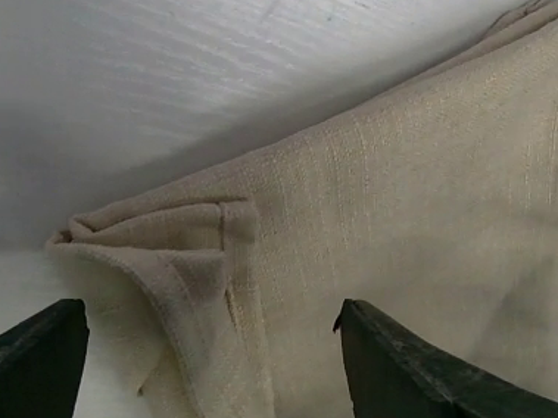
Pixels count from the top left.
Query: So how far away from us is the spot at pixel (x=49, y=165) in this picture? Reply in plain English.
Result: Measured from the camera, the spot at pixel (x=49, y=165) is 15.0 centimetres away.
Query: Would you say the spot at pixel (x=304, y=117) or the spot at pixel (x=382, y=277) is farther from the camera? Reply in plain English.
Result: As for the spot at pixel (x=304, y=117) and the spot at pixel (x=382, y=277), the farther away is the spot at pixel (x=382, y=277).
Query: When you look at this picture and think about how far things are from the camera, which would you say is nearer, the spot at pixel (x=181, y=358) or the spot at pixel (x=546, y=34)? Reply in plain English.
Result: For the spot at pixel (x=181, y=358) versus the spot at pixel (x=546, y=34), closer to the camera is the spot at pixel (x=181, y=358).
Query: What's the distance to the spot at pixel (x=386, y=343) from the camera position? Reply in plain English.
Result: The camera's distance to the spot at pixel (x=386, y=343) comes out to 11.0 centimetres.
